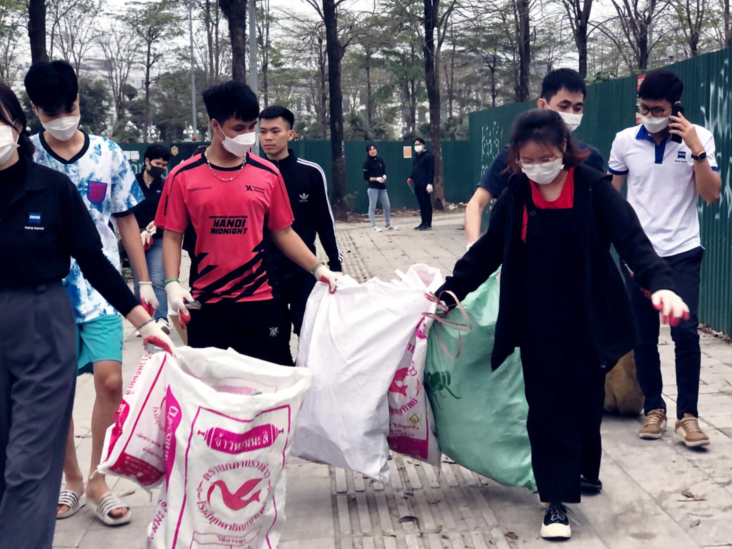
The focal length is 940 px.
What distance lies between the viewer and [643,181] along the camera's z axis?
5177mm

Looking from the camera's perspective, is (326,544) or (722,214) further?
(722,214)

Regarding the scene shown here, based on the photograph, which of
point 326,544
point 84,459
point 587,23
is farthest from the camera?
point 587,23

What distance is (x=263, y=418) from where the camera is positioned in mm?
3219

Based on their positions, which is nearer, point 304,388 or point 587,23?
point 304,388

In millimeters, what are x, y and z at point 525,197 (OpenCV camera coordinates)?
(672, -323, 3976)

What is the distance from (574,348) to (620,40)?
28324 mm

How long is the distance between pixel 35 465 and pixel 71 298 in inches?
47.2

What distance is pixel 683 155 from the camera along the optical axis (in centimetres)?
507

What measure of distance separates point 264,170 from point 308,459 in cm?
134

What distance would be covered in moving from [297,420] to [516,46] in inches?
1797

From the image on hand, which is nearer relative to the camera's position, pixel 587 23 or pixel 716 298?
pixel 716 298

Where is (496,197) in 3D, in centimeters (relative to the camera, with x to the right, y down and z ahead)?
(68, -40, 493)

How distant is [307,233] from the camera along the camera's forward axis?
5.64 m

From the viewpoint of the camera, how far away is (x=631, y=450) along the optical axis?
16.6 feet

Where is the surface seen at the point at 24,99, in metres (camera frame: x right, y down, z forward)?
(-15.95, -8.17, 44.18)

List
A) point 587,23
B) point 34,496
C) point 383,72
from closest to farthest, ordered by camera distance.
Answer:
point 34,496 → point 587,23 → point 383,72

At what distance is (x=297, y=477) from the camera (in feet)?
16.1

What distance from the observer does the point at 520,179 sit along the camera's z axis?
4.01 m

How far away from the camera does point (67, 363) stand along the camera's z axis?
335cm

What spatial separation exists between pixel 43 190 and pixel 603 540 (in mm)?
2616

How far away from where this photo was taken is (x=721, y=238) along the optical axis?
8.05 metres

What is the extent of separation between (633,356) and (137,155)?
20627 millimetres
